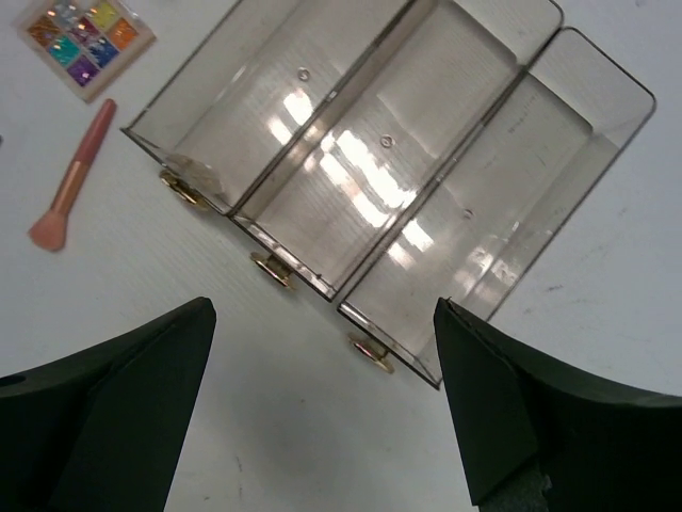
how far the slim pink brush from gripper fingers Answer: 10.0 inches
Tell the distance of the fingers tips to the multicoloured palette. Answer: 11.4 inches
